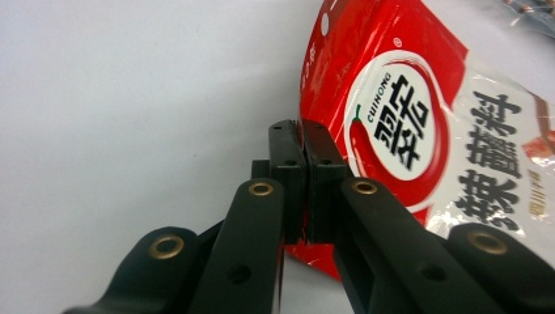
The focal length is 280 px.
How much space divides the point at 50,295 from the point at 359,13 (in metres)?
0.149

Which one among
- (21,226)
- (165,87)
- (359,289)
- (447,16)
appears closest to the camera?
(359,289)

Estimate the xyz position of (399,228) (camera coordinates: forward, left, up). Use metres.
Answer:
(0.062, -0.027, -0.016)

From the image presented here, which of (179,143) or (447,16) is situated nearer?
(179,143)

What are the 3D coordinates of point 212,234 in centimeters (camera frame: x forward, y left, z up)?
(7.1, 1.6, -2.0)

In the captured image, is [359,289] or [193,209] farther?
[193,209]

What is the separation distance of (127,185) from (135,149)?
0.016 meters

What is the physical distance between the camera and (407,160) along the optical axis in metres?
0.124

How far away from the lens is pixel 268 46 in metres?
0.155

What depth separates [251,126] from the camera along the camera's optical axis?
133 mm

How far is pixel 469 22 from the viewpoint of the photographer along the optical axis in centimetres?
19.7

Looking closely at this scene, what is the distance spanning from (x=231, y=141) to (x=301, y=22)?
8.9cm

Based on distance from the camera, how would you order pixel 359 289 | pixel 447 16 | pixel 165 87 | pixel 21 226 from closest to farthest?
pixel 359 289 < pixel 21 226 < pixel 165 87 < pixel 447 16

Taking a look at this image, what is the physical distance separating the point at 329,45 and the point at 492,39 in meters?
0.159

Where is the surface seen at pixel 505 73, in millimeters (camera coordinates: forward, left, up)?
(181, -148, 53)

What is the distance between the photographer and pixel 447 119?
0.462 ft

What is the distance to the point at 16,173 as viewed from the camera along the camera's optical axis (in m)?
0.108

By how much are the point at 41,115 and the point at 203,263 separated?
4.25 inches

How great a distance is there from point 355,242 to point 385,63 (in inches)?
3.51

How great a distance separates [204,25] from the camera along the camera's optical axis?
6.02 inches

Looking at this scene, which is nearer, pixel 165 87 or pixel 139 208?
pixel 139 208

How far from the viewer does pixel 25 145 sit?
4.42 inches

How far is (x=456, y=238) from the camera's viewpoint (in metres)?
0.061
